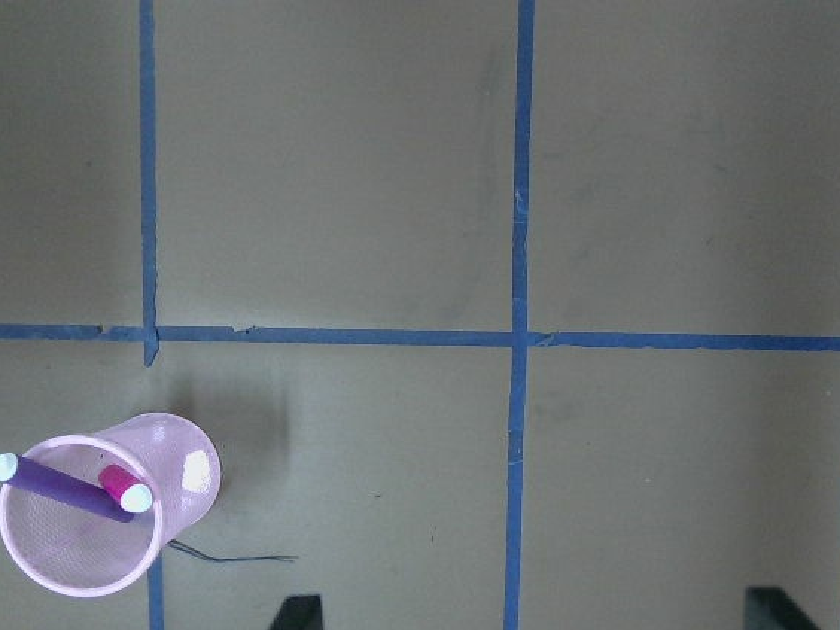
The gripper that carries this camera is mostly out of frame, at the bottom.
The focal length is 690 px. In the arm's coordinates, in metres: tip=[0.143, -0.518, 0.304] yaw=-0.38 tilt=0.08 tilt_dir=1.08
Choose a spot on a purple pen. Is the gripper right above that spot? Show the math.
Purple pen: at (23, 472)
Going straight down, the gripper lands at: (493, 427)
Error right in the image ≈ -0.234 m
Error up in the image ≈ 0.000 m
Image right, in the arm's axes = (cos(yaw), sin(yaw)) = (cos(-0.38), sin(-0.38)) = (0.929, -0.371)
Image up, in the arm's axes = (-sin(yaw), cos(yaw)) = (0.371, 0.929)
Move = error right × image right + error up × image up = -0.234 × (0.929, -0.371) + 0.000 × (0.371, 0.929) = (-0.217, 0.087) m
Goal = tip + move = (0.143, -0.518) + (-0.217, 0.087) = (-0.074, -0.431) m
Distance to move = √((-0.217)² + 0.087²) = 0.234 m
Lined up (within 0.02 m)? 0.234 ≥ 0.02, so no
